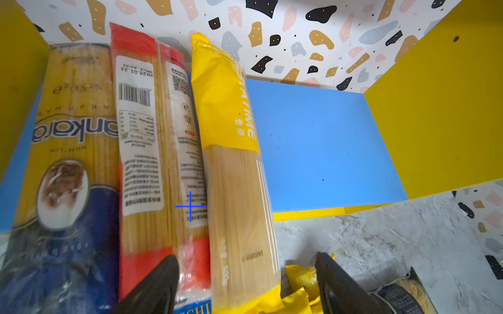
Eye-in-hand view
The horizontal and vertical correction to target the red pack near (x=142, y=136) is 9.8 centimeters left and 3.7 centimeters up.
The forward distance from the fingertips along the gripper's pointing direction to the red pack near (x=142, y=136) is 10.0 centimeters.
